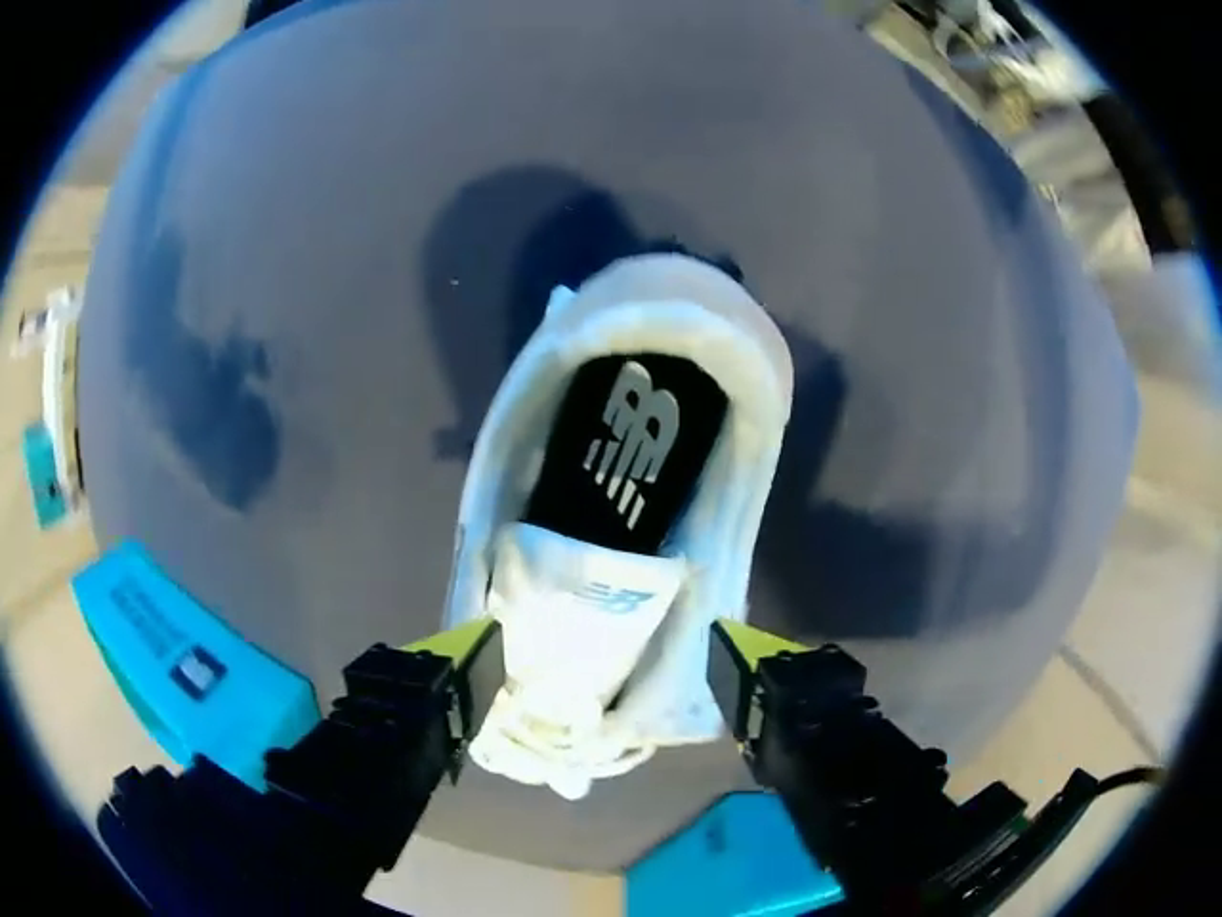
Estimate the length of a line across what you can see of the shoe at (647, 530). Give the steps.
Actual size ~ 9.1 cm
Edges: (462, 492), (750, 552)
Size in the image = sqrt((750 - 462)**2 + (552 - 492)**2) = 294 px
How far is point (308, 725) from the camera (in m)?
0.243
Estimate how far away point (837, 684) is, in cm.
6.7
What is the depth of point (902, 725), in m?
0.272
